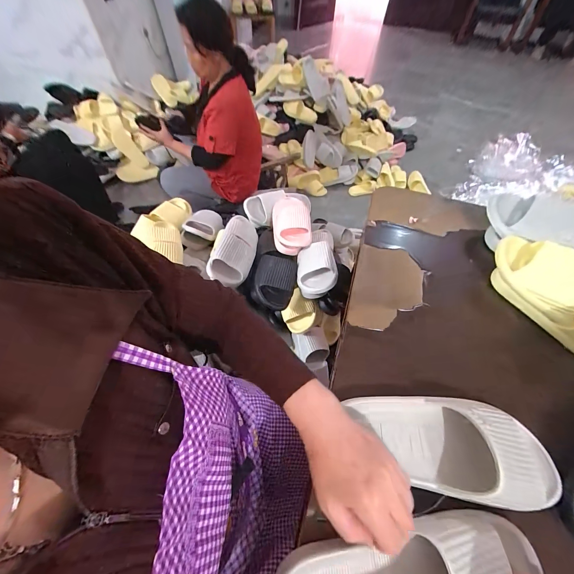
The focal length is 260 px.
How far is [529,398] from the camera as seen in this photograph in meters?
0.368

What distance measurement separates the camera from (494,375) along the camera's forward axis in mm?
388

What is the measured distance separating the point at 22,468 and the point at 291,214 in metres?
0.726

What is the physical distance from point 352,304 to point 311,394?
0.202 meters

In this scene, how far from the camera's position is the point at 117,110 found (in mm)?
1709

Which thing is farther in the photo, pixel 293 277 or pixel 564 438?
pixel 293 277

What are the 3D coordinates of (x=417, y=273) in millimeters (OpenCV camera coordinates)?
(237, -25, 476)

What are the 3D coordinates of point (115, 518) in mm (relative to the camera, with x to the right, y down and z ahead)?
(-106, 142, 161)

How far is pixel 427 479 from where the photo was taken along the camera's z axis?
0.962 feet

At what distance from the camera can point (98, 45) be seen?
1.625 m

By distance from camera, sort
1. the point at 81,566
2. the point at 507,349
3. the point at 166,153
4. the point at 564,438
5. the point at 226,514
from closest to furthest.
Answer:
the point at 81,566
the point at 226,514
the point at 564,438
the point at 507,349
the point at 166,153

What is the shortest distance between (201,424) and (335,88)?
2178 millimetres

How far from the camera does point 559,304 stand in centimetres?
38.8

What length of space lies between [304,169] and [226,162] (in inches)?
27.02

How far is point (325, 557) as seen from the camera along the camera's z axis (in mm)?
250

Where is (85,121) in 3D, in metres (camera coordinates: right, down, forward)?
(-1.295, -1.066, 1.685)

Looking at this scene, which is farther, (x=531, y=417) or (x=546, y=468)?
(x=531, y=417)

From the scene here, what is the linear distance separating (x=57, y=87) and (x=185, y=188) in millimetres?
1133

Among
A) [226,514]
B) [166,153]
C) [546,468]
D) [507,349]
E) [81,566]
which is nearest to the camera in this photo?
[81,566]

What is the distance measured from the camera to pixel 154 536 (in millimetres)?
184

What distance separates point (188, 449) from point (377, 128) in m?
2.278

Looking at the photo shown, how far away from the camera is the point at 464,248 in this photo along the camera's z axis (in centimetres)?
52.5

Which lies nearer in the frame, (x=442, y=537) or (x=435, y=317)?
(x=442, y=537)
